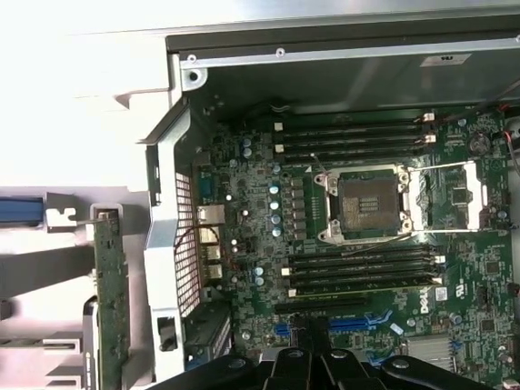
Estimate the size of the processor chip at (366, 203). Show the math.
Physical size ≈ 5.8 cm
Edge pixels: (339, 205), (398, 202)
Size in the image = √((398 − 339)² + (205 − 202)²) = 59 px
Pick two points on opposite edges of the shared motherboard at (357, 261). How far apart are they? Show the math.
Physical size ≈ 23.9 cm
Edge pixels: (350, 113), (362, 355)
Size in the image = √((362 − 350)² + (355 − 113)²) = 242 px
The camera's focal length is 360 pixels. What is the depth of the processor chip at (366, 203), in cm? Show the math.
Distance from the camera = focal length × physical size ÷ size in the image = 360 × 5.8 ÷ 59 = 35.4 cm
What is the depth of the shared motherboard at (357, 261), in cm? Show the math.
Distance from the camera = focal length × physical size ÷ size in the image = 360 × 23.9 ÷ 242 = 35.6 cm
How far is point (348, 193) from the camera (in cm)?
34.9
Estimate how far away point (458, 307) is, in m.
0.357
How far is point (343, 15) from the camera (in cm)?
19.9
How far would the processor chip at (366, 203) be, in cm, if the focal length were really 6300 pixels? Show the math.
Distance from the camera = focal length × physical size ÷ size in the image = 6300 × 5.8 ÷ 59 = 619.3 cm
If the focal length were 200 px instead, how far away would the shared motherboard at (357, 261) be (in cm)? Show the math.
Distance from the camera = focal length × physical size ÷ size in the image = 200 × 23.9 ÷ 242 = 19.8 cm
